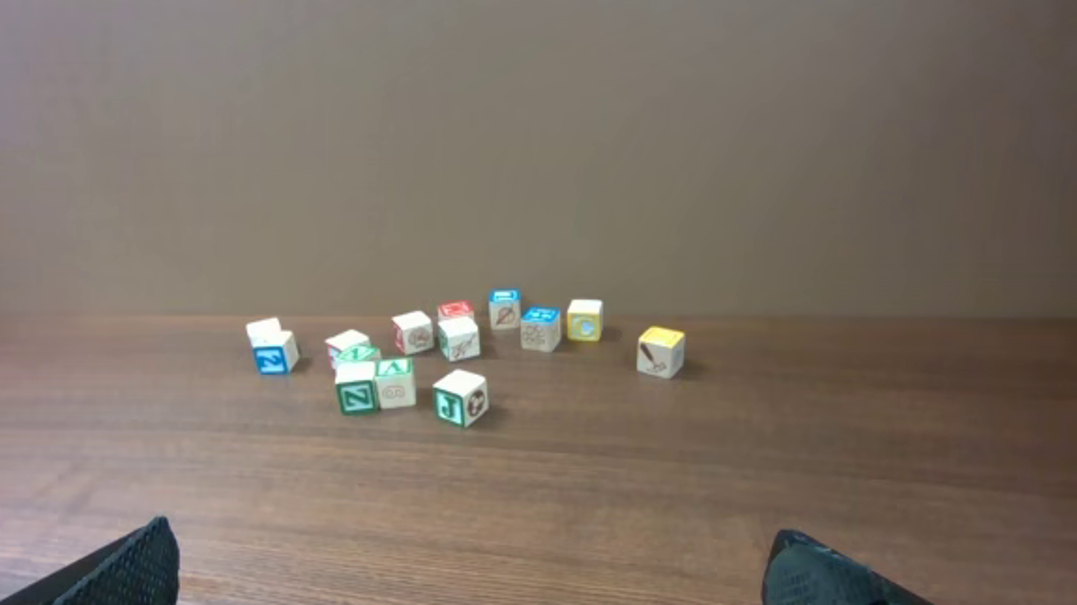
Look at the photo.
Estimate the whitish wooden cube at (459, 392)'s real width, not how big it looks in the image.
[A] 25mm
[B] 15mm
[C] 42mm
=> C
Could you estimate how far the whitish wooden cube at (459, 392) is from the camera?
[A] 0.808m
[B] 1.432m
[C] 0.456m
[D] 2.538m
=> C
